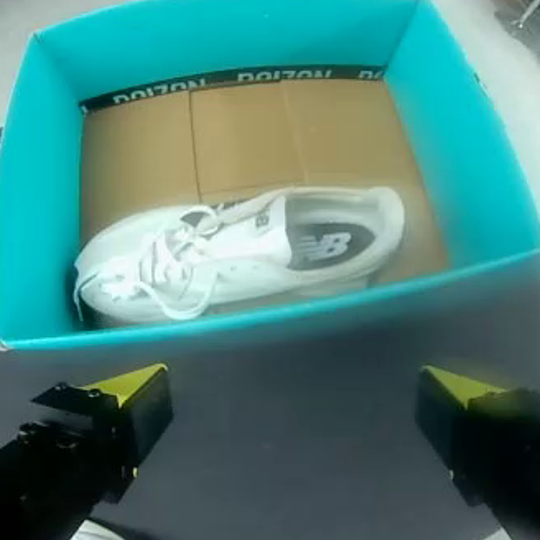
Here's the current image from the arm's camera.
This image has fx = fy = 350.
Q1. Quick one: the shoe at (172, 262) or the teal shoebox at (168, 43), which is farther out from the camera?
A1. The teal shoebox is farther.

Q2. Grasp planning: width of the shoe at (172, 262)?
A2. Best guess: 7.1 centimeters.

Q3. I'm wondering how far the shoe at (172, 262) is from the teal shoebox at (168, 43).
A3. Roughly 22.6 centimeters in a straight line.

